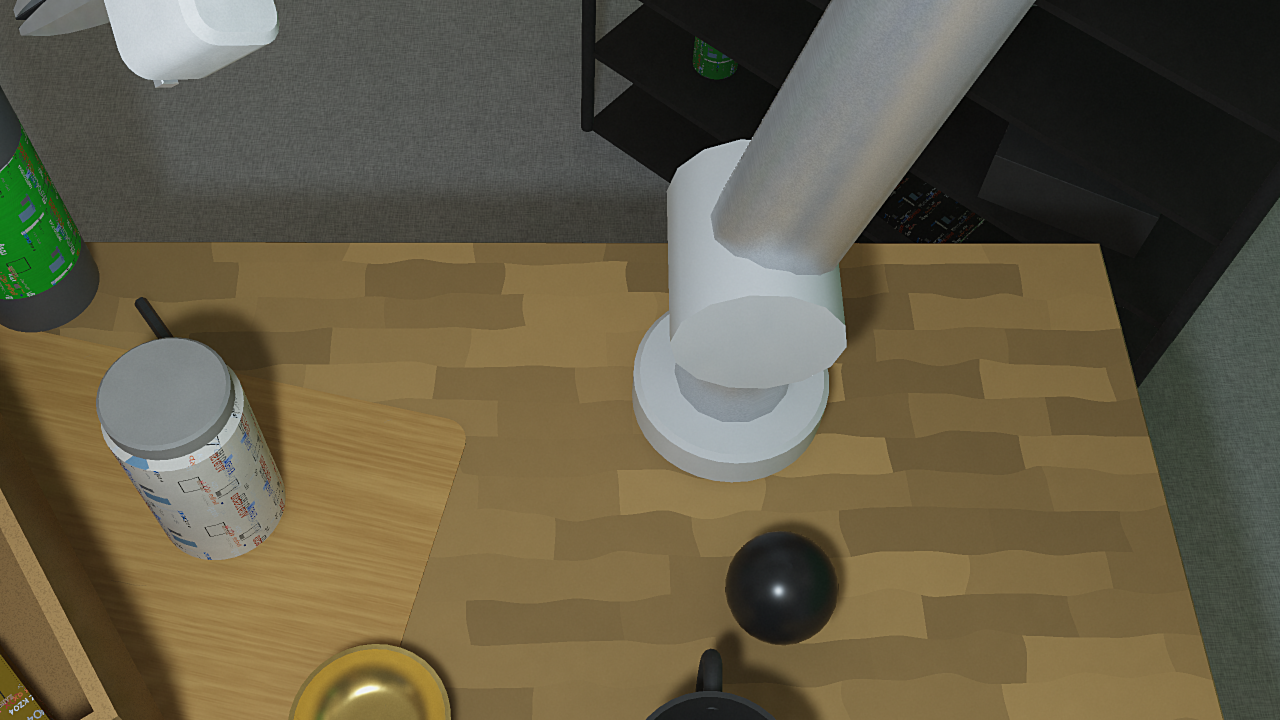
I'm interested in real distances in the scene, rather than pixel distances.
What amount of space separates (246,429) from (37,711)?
7.47 inches

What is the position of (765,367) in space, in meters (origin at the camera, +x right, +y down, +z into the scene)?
(0.071, 0.004, 0.739)

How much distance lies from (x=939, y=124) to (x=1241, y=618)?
120.8cm

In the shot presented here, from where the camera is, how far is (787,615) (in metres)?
0.74

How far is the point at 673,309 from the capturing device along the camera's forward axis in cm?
71.8

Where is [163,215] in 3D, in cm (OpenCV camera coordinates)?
(-66.4, -20.1, 181.6)

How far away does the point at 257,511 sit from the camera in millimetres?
773

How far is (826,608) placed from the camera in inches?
29.54

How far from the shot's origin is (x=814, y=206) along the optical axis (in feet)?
2.10

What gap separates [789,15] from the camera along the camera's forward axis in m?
1.63

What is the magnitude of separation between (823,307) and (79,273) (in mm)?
505

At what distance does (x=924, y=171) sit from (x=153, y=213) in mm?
1053

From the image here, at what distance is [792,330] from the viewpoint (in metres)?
0.71

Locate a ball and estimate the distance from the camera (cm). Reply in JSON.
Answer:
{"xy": [781, 588], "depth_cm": 74.0}

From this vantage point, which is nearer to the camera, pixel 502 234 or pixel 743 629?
pixel 743 629

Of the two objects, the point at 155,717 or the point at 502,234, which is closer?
the point at 155,717

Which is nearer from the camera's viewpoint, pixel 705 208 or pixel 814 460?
pixel 705 208

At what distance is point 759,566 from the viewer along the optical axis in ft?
2.45
